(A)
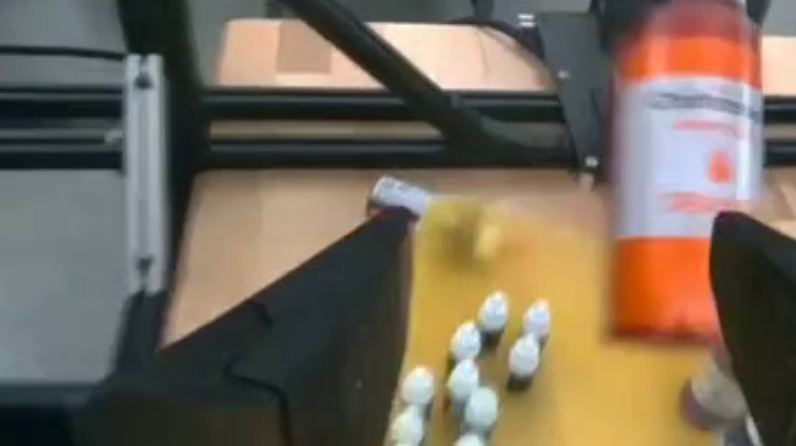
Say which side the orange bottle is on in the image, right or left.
right
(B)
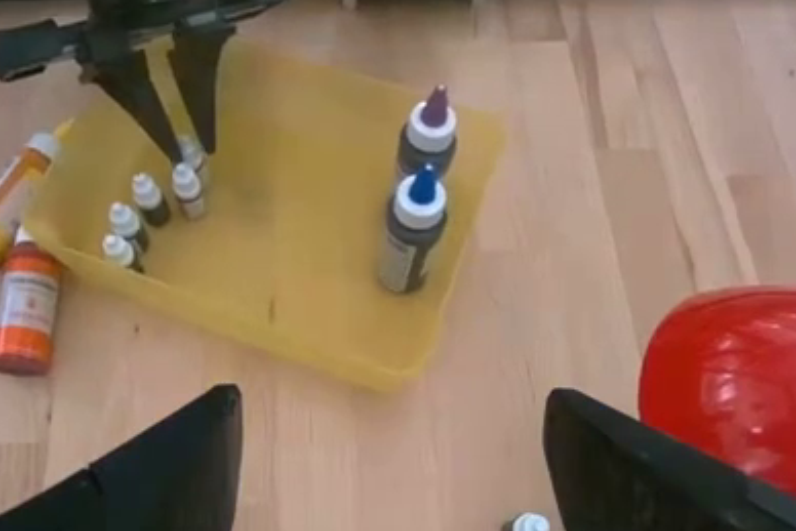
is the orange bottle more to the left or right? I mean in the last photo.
left
